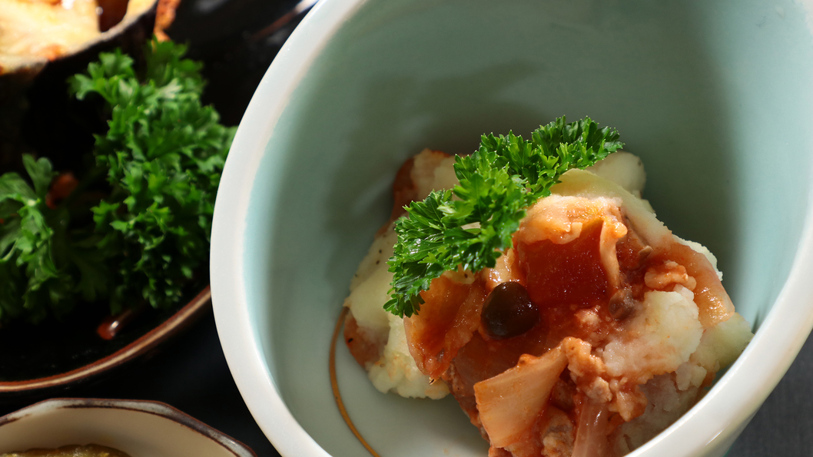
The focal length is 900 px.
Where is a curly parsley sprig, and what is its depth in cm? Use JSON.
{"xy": [486, 204], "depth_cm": 14.2}
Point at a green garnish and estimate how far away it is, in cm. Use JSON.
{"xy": [154, 171], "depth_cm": 20.5}
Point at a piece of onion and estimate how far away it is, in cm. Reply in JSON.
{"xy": [518, 396], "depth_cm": 14.4}
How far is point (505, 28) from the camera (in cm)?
17.2
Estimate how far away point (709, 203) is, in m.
0.171
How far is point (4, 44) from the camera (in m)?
0.210
